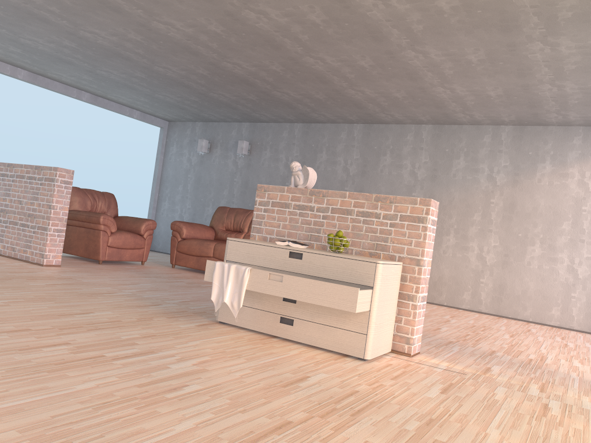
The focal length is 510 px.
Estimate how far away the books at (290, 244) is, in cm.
357.8
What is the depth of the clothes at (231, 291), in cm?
334.2
